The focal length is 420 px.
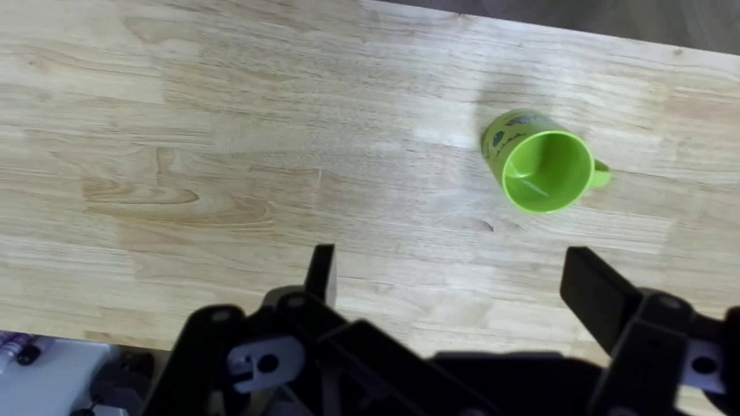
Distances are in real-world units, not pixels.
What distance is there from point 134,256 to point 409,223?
1.216ft

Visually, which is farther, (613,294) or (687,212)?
(687,212)

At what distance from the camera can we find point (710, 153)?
488 mm

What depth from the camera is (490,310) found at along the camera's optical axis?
0.590 m

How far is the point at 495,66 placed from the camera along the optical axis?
1.485 ft

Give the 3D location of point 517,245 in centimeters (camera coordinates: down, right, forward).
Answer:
(4.5, 18.6, 54.5)

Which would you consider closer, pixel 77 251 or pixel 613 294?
pixel 613 294

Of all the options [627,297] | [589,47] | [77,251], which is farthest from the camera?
[77,251]

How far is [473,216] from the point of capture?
0.529 meters

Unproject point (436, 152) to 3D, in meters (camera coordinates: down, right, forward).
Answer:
(-0.068, 0.075, 0.494)

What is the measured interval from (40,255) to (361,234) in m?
0.439

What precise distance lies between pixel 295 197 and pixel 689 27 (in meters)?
1.137

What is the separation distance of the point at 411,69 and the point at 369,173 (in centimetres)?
12.7

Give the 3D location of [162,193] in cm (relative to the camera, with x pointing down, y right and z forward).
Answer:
(-2.1, -26.1, 52.9)

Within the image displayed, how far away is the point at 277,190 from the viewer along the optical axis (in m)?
0.521

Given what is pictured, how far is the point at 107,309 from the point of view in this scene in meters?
0.613

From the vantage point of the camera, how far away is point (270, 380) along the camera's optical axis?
116 mm

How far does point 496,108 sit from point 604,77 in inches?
4.54

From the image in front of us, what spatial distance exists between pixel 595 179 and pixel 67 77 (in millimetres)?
574

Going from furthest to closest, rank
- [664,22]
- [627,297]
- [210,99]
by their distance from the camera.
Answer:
[664,22] > [210,99] > [627,297]

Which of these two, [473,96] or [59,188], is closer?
[473,96]

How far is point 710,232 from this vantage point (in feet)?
1.740

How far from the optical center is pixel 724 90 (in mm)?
458
